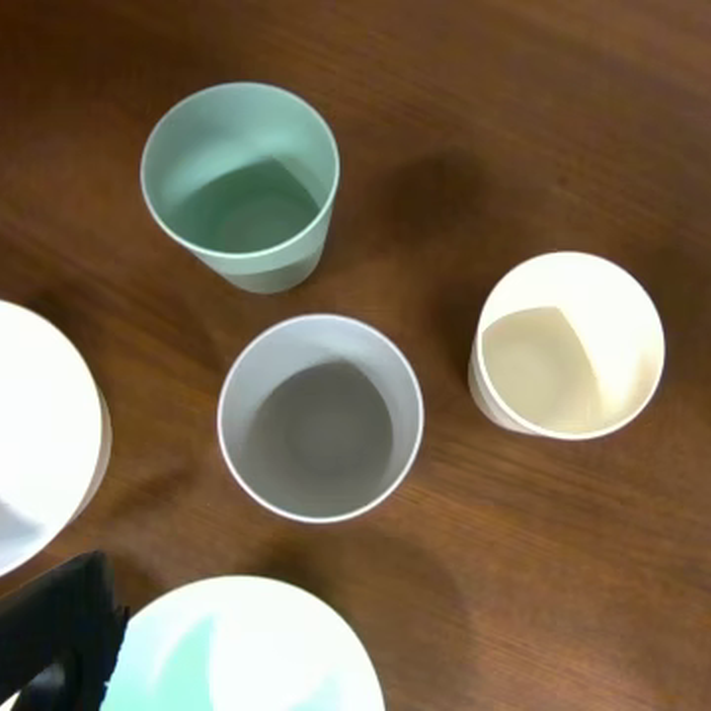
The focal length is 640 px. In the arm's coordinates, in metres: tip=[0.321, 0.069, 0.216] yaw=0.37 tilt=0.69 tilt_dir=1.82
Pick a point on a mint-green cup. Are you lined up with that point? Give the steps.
Mint-green cup: at (239, 158)
Going straight down, the gripper lands at: (381, 530)
Offset right in the picture ≈ -0.073 m
Offset up in the picture ≈ 0.171 m
Picture right, in the arm's axes = (cos(yaw), sin(yaw)) = (cos(0.37), sin(0.37)) = (0.932, 0.362)
Picture up, in the arm's axes = (-sin(yaw), cos(yaw)) = (-0.362, 0.932)
Move = offset right · picture right + offset up · picture up = -0.073 · (0.932, 0.362) + 0.171 · (-0.362, 0.932) = (-0.130, 0.133) m
New position = tip + move = (0.321, 0.069) + (-0.130, 0.133) = (0.191, 0.202) m
Distance to move = √((-0.130)² + 0.133²) = 0.186 m
Lined up (within 0.02 m)? 0.186 ≥ 0.02, so no
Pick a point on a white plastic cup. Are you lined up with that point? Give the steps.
White plastic cup: at (569, 336)
Going straight down, the gripper lands at: (381, 530)
Offset right in the picture ≈ 0.092 m
Offset up in the picture ≈ 0.096 m
Picture right, in the arm's axes = (cos(yaw), sin(yaw)) = (cos(0.37), sin(0.37)) = (0.932, 0.362)
Picture up, in the arm's axes = (-sin(yaw), cos(yaw)) = (-0.362, 0.932)
Move = offset right · picture right + offset up · picture up = 0.092 · (0.932, 0.362) + 0.096 · (-0.362, 0.932) = (0.051, 0.123) m
New position = tip + move = (0.321, 0.069) + (0.051, 0.123) = (0.372, 0.192) m
Distance to move = √(0.051² + 0.123²) = 0.133 m
Lined up (within 0.02 m)? 0.133 ≥ 0.02, so no
